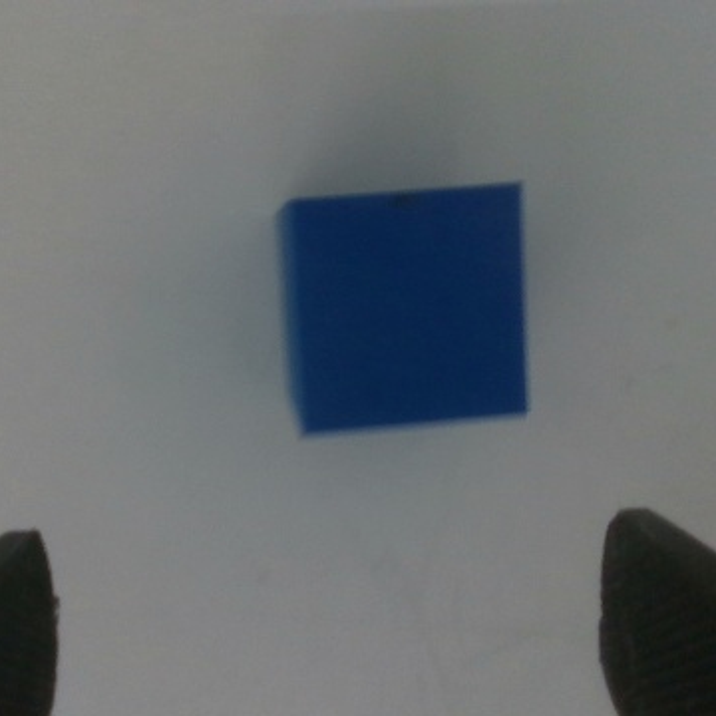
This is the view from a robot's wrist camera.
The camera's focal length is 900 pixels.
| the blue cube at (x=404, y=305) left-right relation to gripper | Right |
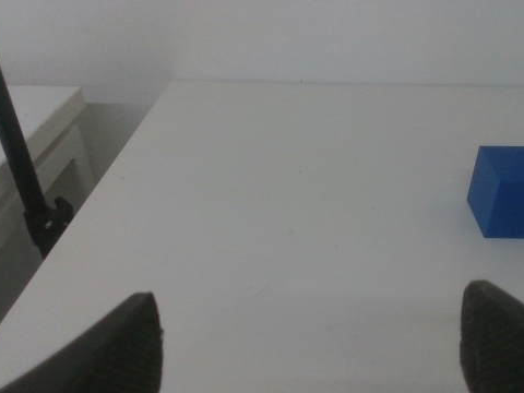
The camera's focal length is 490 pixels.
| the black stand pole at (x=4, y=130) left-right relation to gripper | Left |
